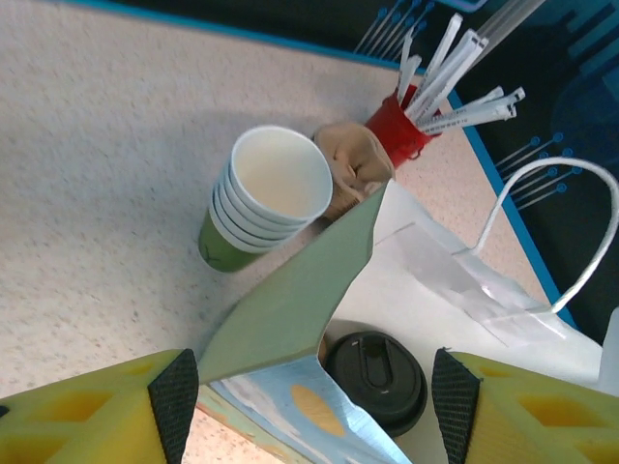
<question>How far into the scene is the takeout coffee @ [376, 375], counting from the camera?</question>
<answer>Approx. 302 mm</answer>
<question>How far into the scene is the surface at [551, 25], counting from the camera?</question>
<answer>Approx. 730 mm</answer>
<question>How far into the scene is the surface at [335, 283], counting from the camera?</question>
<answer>Approx. 180 mm</answer>
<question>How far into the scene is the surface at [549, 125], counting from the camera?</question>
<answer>Approx. 749 mm</answer>
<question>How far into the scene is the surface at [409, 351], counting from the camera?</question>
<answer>Approx. 332 mm</answer>
